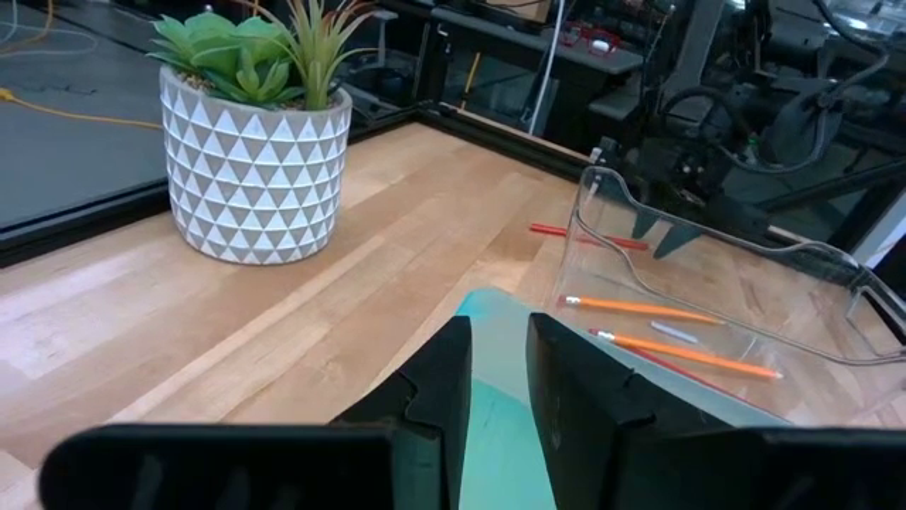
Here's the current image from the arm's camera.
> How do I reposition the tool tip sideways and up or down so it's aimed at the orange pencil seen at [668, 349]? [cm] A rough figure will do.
17 cm to the right and 15 cm down.
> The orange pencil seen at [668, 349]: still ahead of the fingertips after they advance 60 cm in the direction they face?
No.
